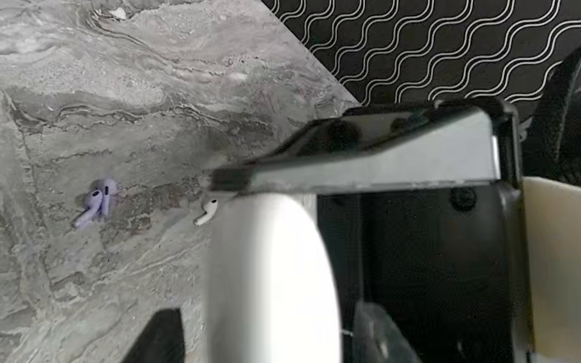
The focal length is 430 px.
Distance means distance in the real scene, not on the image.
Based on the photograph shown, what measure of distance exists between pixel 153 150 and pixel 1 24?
0.636ft

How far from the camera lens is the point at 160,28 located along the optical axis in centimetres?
54.4

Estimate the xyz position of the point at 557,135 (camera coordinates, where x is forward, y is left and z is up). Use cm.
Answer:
(18.9, -11.4, 2.0)

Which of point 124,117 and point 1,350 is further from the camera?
point 124,117

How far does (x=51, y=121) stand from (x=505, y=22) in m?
0.635

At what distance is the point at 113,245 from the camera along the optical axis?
1.271 ft

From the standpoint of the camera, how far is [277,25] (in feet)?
2.379

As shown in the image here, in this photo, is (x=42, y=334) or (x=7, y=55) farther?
(x=7, y=55)

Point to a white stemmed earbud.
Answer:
(207, 211)

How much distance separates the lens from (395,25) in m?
0.710

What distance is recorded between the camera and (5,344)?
1.028ft

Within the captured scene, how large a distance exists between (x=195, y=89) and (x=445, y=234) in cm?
44.1

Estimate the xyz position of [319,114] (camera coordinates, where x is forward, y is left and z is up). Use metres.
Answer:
(0.676, -0.045, 0.104)

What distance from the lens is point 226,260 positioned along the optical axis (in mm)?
84

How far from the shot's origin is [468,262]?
5.62 inches

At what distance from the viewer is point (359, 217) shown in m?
0.165

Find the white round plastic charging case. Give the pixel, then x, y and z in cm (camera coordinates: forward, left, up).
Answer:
(270,326), at (7.6, 0.4, -2.1)

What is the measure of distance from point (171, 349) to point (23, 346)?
286 millimetres

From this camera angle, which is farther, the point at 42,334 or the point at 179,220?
the point at 179,220
